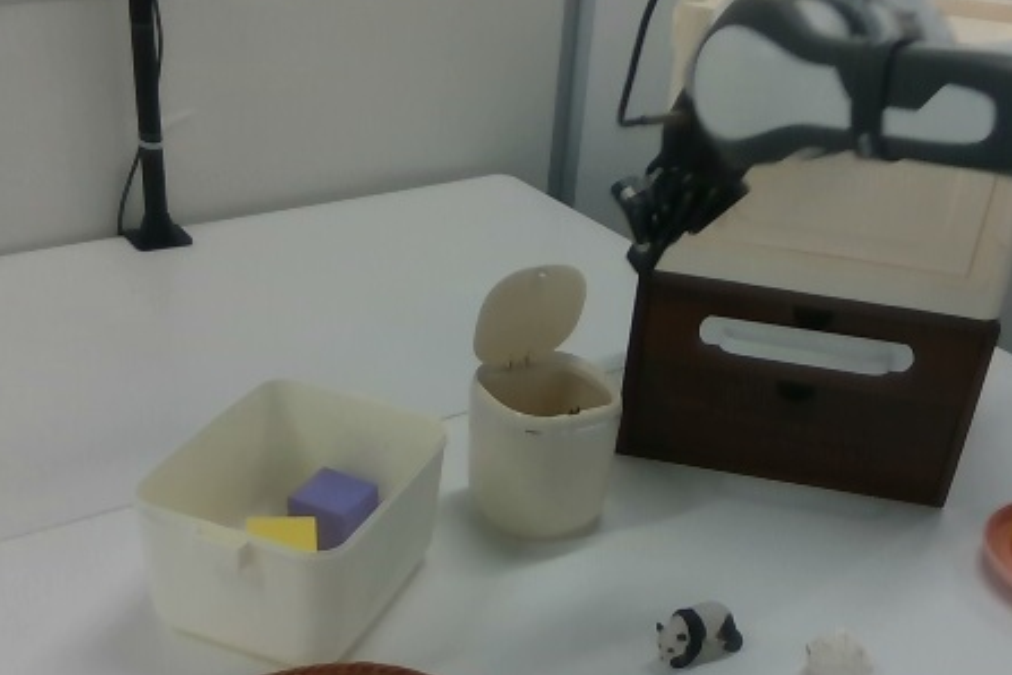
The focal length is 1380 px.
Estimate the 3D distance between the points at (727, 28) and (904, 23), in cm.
11.7
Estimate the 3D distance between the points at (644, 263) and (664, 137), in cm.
12.5
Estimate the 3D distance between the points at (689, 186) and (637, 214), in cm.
4.5
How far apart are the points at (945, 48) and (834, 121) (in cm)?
7.2
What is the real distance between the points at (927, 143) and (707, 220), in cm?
37.9
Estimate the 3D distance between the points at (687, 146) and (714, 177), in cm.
3.2
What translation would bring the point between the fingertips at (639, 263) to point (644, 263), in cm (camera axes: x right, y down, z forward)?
0.2, 0.3, -1.8
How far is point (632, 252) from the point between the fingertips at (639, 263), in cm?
2.0
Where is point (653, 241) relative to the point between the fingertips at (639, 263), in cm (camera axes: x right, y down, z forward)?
0.7, -1.0, -4.6
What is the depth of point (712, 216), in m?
1.119
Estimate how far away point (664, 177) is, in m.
1.044
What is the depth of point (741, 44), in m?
0.820
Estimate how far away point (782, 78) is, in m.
0.806
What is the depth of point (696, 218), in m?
1.100
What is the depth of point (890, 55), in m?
0.756
